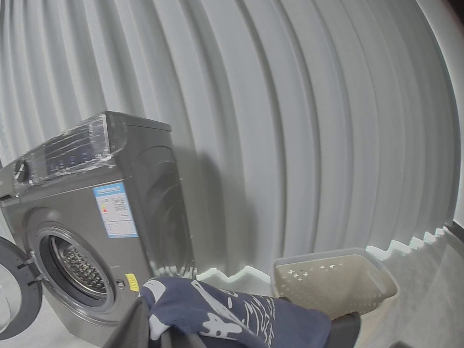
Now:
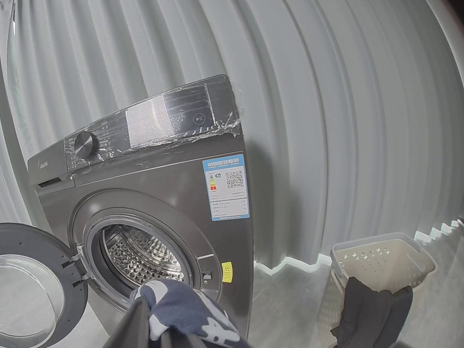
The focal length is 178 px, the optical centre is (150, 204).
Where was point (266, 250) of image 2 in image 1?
[222, 259]
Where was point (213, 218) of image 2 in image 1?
[109, 236]
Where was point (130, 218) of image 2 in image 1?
[58, 231]
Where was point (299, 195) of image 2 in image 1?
[254, 205]
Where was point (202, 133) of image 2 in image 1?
[88, 165]
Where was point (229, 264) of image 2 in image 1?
[132, 275]
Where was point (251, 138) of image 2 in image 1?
[204, 150]
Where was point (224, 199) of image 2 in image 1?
[114, 220]
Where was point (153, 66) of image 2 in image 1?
[110, 82]
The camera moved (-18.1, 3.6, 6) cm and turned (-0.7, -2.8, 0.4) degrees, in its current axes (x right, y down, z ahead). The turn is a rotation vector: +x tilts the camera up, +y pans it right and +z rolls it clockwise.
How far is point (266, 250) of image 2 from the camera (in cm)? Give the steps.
Same point in image 1: (222, 259)
Lens distortion: too large to triangulate
Estimated depth ≈ 84.5 cm
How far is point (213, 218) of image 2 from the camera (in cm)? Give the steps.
Same point in image 1: (109, 236)
Lens distortion: small
With the camera's turn undone = (109, 236) rotated by (0.7, 2.8, -0.4) degrees = (118, 234)
Shift in x = 118 - 213 = -95 px
Pixels from centre = 118 - 150 = -32 px
Depth = (focal length × move right - pixels from centre × move ahead) / shift = (178 × (-18.1) - (-32) × 6) / (-95) = (-3221.8 - (-192)) / (-95) = -3029.8 / (-95) = 31.9 cm
